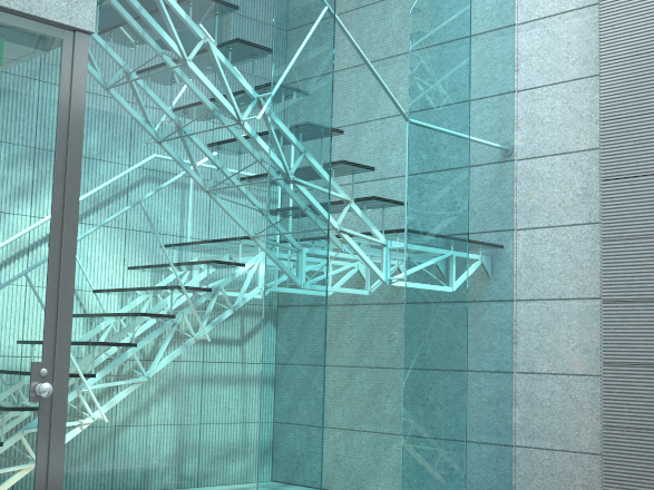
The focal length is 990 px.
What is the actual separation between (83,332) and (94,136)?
0.74 meters

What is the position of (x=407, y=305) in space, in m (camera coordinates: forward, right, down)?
(4.93, 0.40, 0.30)

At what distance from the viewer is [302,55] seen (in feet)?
14.0

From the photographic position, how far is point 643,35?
502 centimetres

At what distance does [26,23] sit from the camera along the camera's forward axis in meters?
3.53

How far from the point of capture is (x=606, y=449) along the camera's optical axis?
4935 millimetres

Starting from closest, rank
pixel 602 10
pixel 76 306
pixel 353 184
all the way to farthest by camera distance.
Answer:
pixel 76 306, pixel 353 184, pixel 602 10

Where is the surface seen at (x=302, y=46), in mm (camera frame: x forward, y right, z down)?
(4261, -107, -859)

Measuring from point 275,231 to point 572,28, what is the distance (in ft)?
7.66

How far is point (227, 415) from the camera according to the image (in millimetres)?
4087

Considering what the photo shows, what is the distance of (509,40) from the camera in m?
5.75

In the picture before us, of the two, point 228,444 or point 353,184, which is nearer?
point 228,444

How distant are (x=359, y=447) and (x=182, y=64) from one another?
6.38 ft

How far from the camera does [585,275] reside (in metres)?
5.32

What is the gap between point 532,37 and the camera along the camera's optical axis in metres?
5.72

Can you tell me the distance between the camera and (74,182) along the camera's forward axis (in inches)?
143

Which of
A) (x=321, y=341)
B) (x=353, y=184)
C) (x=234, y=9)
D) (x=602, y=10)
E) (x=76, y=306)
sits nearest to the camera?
(x=76, y=306)

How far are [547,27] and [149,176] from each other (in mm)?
2806

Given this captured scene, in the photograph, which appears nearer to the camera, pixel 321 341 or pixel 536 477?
pixel 321 341

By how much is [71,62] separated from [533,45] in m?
3.00

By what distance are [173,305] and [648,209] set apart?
244 centimetres

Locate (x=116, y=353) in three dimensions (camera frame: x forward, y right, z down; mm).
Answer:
(3721, -799, 412)

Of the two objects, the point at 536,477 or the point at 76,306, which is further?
the point at 536,477
